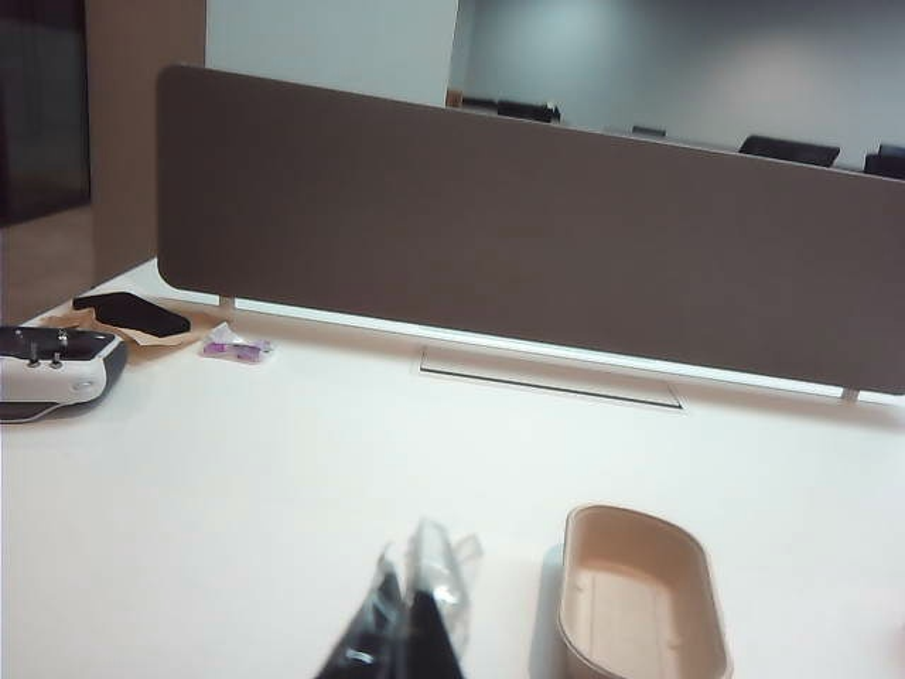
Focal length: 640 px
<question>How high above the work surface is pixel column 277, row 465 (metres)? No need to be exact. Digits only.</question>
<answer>0.00</answer>
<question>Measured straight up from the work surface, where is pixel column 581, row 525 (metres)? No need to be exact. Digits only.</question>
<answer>0.04</answer>
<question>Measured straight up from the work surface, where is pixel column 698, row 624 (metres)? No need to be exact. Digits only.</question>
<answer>0.03</answer>
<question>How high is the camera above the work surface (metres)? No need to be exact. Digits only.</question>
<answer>0.36</answer>
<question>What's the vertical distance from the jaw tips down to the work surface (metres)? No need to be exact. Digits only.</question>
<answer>0.29</answer>
